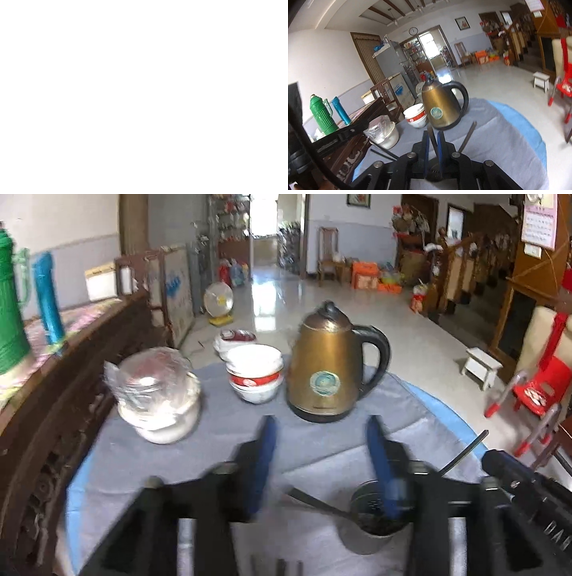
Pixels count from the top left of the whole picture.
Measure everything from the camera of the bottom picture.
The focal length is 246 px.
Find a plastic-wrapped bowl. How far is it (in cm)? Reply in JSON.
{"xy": [156, 400], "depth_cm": 35.4}
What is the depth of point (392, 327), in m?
2.632
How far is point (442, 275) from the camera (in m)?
2.725
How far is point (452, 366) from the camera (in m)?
1.955
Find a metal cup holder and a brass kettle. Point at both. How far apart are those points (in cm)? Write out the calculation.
Metal cup holder: at (370, 525), depth ≈ 23.4 cm
Brass kettle: at (330, 364), depth ≈ 45.2 cm
Offset across the image ≈ 18.6 cm
Depth offset = 45.2 - 23.4 = 21.8 cm
Distance = sqrt(offset across the image^2 + depth offset^2) = sqrt(18.6^2 + 21.8^2) = 28.7 cm
